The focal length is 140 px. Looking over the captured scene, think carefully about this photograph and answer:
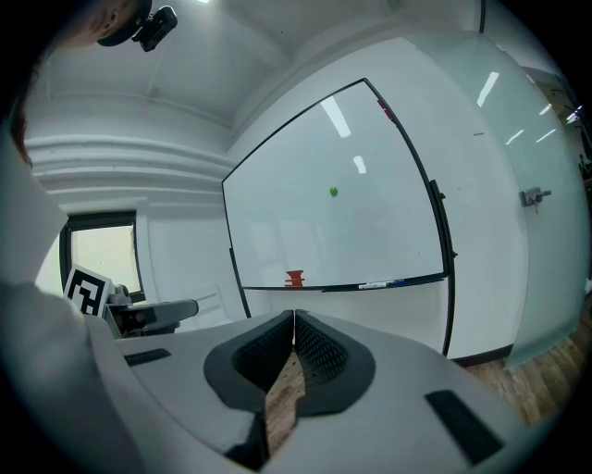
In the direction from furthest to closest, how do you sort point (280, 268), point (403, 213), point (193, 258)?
point (193, 258) > point (280, 268) > point (403, 213)

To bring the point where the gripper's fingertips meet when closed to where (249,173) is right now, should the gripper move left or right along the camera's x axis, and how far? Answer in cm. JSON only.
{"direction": "left", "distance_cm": 29.6}

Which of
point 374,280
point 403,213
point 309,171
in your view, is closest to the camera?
point 403,213

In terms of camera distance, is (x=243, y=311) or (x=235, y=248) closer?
(x=235, y=248)

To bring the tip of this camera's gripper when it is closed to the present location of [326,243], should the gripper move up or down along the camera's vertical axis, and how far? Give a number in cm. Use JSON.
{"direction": "up", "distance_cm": 3.4}

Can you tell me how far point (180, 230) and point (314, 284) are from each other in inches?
56.49

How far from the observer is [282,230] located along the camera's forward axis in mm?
731

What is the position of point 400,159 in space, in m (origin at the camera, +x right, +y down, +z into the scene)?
(0.386, -0.286, 0.393)

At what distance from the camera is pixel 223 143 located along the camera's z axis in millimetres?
1687

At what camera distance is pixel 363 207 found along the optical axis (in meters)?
0.494

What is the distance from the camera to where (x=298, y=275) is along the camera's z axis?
69.5cm

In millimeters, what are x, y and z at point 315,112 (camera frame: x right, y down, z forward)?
(108, -636, 558)

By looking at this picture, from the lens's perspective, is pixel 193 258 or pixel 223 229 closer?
pixel 193 258

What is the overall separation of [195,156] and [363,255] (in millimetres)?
1505

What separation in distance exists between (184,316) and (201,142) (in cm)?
216.9

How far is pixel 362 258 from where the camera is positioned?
509mm

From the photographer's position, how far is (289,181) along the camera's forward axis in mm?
683

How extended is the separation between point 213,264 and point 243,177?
1049mm

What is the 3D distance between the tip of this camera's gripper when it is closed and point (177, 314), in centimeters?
17.2

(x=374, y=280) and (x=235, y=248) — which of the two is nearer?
(x=374, y=280)

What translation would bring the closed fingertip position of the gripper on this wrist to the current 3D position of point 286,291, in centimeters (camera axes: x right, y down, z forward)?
(-6.5, 41.0, 107.5)

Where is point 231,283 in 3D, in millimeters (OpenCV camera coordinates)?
(-750, 541, 1545)

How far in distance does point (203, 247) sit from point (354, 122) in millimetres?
1666

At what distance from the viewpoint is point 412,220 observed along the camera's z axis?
397 millimetres

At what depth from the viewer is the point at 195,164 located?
1097mm

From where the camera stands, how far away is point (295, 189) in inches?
26.17

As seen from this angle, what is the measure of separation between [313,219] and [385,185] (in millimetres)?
326
